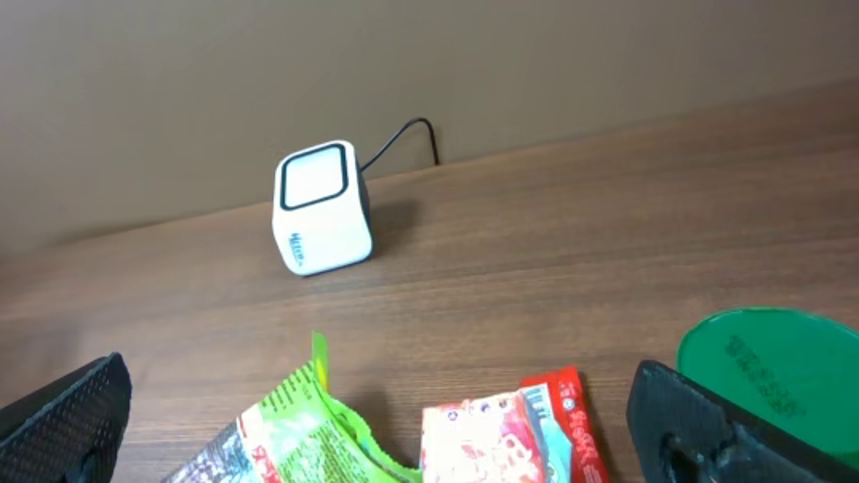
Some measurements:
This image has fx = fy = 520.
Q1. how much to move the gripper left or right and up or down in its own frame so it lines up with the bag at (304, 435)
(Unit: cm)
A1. 4.0 centimeters to the left, 15.6 centimeters down

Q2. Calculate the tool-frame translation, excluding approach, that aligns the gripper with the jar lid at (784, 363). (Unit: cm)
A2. 14.1 centimeters to the right, 5.7 centimeters down

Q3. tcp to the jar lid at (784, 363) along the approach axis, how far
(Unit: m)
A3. 0.067 meters

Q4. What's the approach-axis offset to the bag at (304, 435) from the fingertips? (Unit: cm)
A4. 12.1 centimeters

